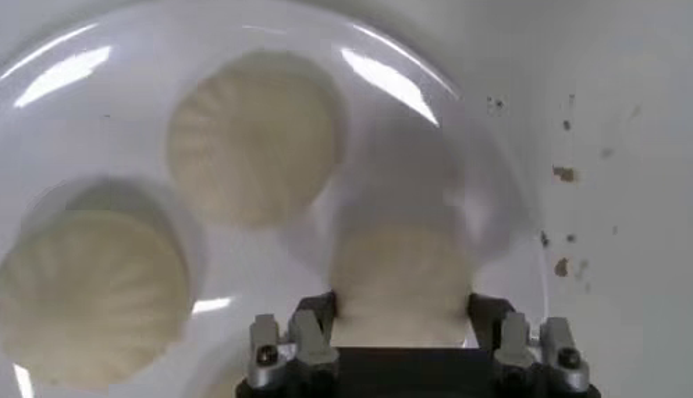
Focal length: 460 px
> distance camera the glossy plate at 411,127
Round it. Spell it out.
twenty-four centimetres
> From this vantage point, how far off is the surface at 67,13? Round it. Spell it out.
twenty-four centimetres
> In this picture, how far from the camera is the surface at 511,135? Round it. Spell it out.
twenty-six centimetres
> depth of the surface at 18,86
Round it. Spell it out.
twenty-two centimetres
